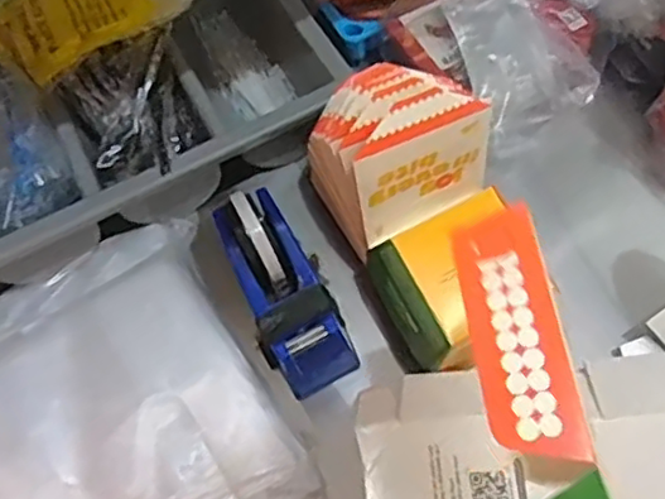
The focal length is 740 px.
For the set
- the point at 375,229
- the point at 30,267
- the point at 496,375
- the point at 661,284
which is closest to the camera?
the point at 496,375

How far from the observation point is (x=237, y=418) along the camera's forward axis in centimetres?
57.4

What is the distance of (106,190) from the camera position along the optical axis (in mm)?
636

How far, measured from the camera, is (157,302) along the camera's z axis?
0.62 m

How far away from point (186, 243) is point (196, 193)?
5.0 cm

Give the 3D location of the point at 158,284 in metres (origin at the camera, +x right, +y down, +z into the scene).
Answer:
(-0.145, 0.028, 0.633)

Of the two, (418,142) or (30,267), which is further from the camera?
(30,267)

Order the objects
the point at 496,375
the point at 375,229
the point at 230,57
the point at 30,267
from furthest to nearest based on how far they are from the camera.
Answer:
the point at 230,57, the point at 30,267, the point at 375,229, the point at 496,375

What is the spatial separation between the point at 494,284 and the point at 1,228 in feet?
1.59

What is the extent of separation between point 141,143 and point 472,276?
435 mm

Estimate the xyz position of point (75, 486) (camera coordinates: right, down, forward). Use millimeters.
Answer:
(-186, 170, 563)

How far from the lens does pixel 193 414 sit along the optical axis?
1.896ft

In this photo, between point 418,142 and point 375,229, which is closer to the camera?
point 418,142

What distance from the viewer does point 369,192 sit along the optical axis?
20.76 inches

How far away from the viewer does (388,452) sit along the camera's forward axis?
1.809ft

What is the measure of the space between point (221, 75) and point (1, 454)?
41.1cm

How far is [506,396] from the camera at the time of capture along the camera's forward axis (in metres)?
0.28

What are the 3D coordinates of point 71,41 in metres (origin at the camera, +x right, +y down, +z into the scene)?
(-0.235, -0.190, 0.669)

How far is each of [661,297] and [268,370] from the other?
85.9 cm

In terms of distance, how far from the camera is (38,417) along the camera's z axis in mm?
594

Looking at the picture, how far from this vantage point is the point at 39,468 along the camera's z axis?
57.5cm

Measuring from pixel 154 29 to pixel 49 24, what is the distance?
10.0 cm

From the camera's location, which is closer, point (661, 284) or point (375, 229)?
point (375, 229)
